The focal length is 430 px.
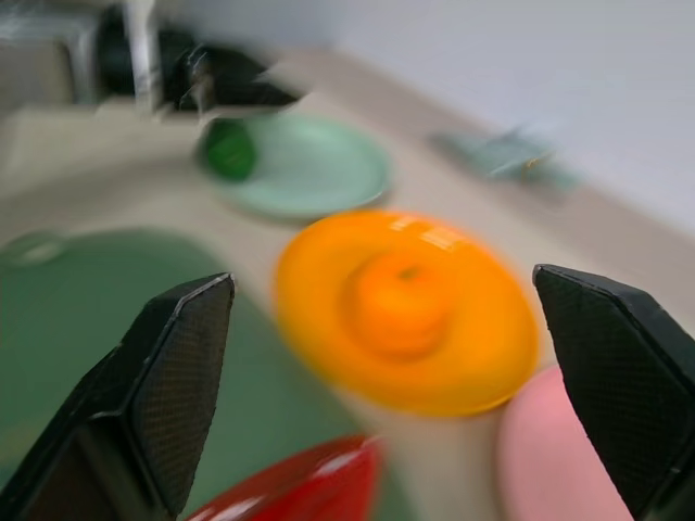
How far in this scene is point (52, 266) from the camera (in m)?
0.297

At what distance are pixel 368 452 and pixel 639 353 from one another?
4.70 inches

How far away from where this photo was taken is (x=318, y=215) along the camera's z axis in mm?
397

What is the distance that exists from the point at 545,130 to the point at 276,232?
41.2 centimetres

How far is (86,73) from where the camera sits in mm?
267

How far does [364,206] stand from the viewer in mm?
431

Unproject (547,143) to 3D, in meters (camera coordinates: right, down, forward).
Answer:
(0.277, -0.156, 0.573)

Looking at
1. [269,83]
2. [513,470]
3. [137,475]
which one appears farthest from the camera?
[269,83]

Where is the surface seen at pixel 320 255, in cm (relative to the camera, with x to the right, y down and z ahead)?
(-1.7, -0.3, 34.7)

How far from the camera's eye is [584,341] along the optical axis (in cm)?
8.0

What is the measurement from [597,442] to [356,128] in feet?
1.829

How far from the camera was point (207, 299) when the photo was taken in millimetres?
84

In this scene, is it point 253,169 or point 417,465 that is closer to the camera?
point 417,465

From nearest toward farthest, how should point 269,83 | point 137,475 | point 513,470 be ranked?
point 137,475, point 513,470, point 269,83

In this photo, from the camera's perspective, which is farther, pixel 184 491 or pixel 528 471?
pixel 528 471

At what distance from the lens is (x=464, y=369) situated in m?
0.283

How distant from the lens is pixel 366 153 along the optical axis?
1.664ft

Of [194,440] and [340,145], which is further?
[340,145]

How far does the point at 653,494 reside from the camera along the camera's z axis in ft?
0.207

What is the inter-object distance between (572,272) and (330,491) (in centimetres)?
11.6

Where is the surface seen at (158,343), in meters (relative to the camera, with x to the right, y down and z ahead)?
(-0.028, 0.013, 0.065)

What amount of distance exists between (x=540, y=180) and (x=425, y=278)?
1.143 feet

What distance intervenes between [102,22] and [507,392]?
34.4 centimetres
